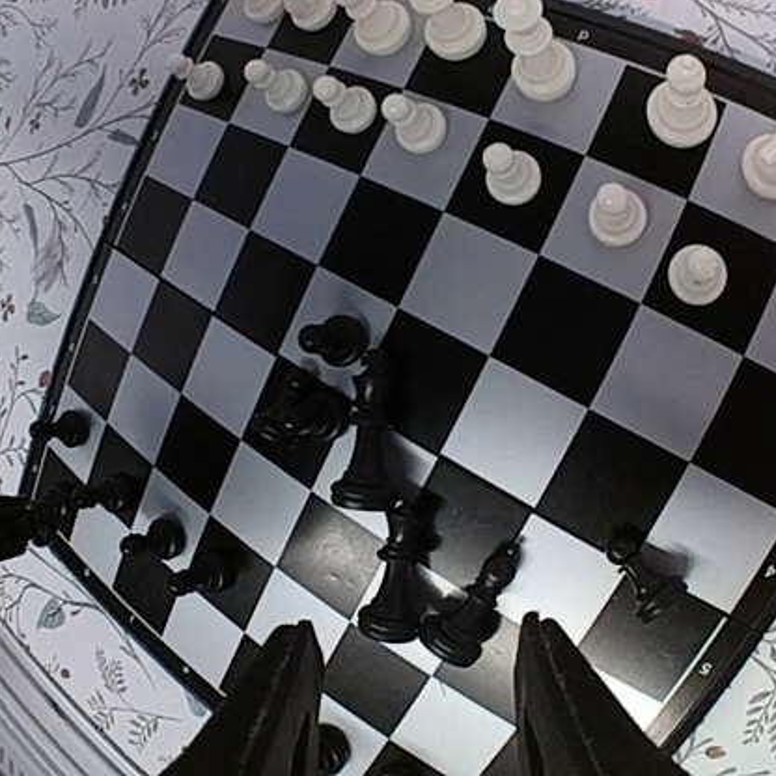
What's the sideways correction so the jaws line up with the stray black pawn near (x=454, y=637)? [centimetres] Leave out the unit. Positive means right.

1.2

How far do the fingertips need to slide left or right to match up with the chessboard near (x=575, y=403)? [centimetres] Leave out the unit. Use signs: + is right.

4.5

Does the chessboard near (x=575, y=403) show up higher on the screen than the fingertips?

yes

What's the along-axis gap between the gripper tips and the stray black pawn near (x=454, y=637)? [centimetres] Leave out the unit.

4.6

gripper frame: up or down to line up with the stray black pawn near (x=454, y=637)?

down

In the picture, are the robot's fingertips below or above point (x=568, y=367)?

below

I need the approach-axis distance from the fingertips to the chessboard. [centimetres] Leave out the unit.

8.0

